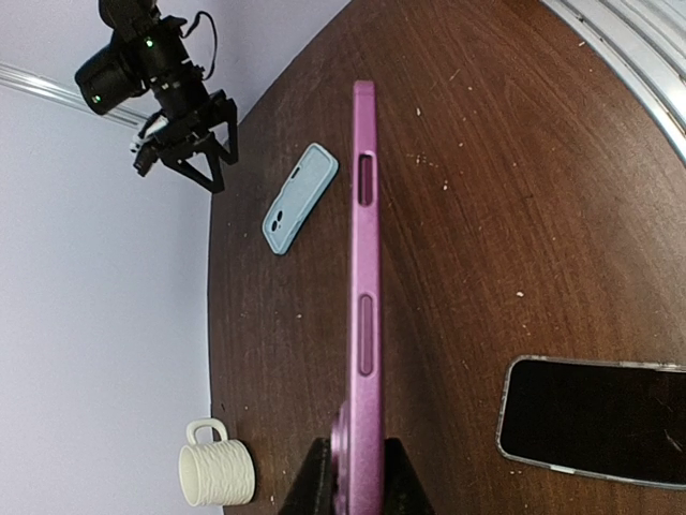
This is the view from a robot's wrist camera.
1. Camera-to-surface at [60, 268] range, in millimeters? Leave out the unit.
503
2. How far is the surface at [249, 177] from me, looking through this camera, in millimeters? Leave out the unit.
636
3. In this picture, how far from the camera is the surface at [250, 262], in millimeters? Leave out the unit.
558
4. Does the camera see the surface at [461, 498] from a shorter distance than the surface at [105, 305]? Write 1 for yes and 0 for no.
1
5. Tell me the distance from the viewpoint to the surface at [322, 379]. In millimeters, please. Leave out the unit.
382
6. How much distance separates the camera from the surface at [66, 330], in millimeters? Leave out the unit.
475
